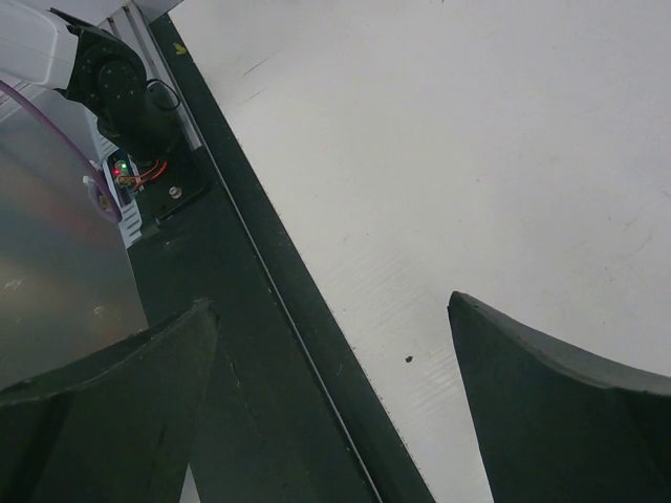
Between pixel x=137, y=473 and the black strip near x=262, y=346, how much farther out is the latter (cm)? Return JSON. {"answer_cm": 26.7}
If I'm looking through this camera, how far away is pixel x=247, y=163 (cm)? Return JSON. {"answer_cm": 44.6}
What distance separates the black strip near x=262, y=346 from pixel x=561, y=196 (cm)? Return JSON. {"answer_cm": 27.9}
